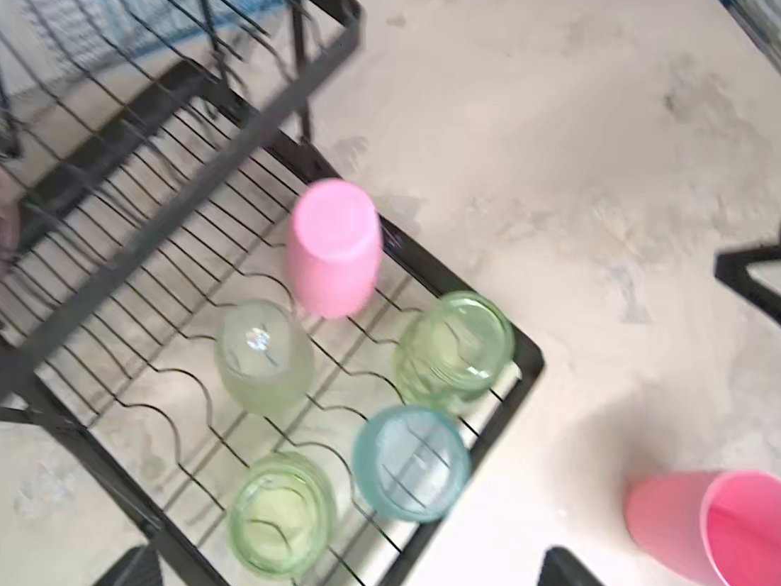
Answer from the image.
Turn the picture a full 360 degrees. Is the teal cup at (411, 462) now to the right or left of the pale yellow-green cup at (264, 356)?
right
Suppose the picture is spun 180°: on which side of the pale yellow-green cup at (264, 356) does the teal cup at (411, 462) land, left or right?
left
